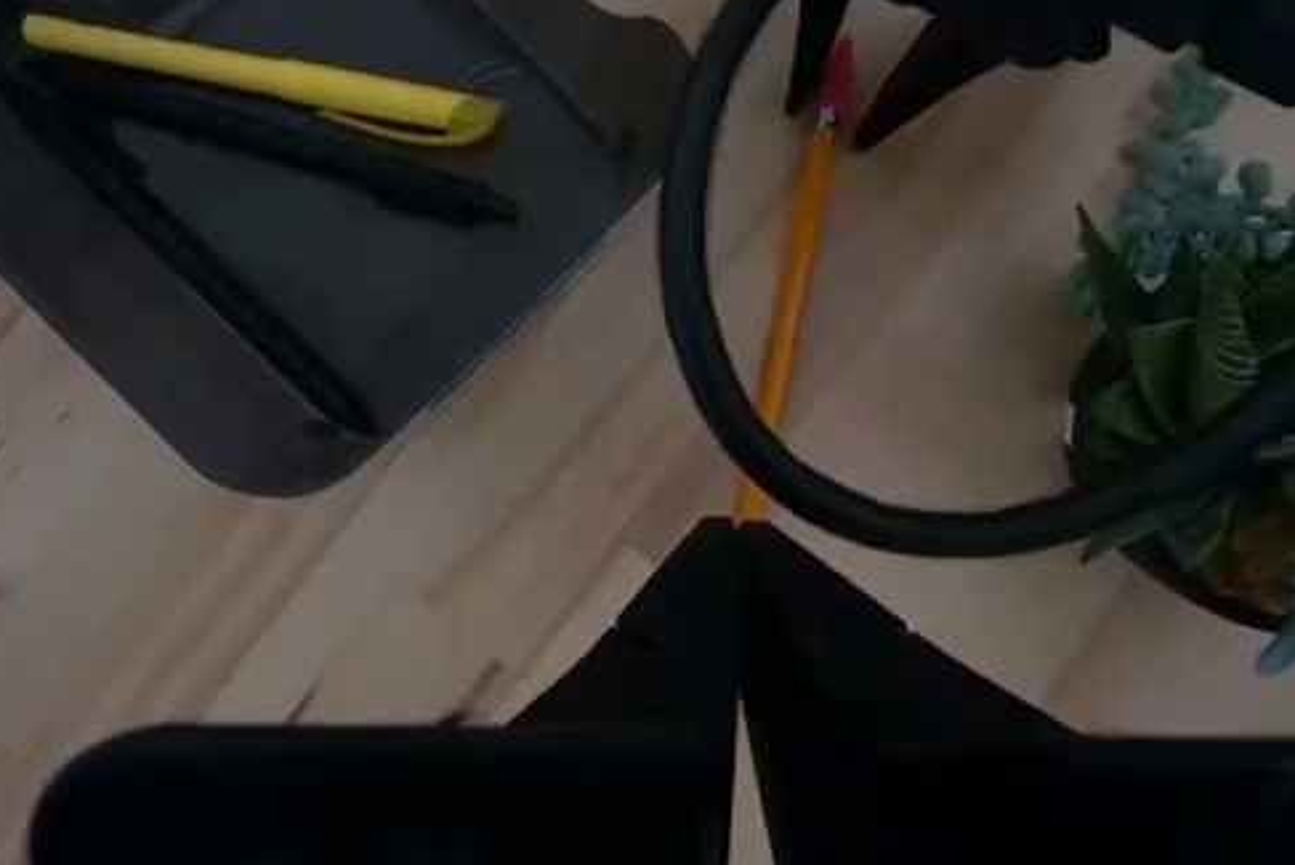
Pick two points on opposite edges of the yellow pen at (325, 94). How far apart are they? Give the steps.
Real span: about 13.4 cm
Endpoints: (23, 33), (492, 129)
Span in pixels = sqrt((492 - 23)^2 + (129 - 33)^2) = 479 px
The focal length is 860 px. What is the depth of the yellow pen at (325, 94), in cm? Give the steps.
Depth = focal length * real span / span in pixels = 860 * 13.4 / 479 = 24.1 cm
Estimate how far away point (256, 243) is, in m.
0.257
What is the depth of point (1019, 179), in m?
0.274
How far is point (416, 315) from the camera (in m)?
0.260
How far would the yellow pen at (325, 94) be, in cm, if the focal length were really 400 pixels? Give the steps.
Depth = focal length * real span / span in pixels = 400 * 13.4 / 479 = 11.2 cm
